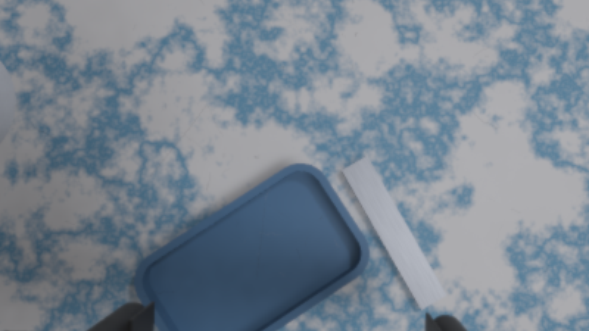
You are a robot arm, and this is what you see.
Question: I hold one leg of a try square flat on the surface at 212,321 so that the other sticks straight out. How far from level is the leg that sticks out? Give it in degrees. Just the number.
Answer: 90

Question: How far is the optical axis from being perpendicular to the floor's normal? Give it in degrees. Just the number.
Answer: 86

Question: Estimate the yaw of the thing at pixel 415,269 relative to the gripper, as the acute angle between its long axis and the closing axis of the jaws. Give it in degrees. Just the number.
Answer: 58

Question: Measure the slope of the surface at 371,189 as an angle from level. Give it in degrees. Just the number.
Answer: 0

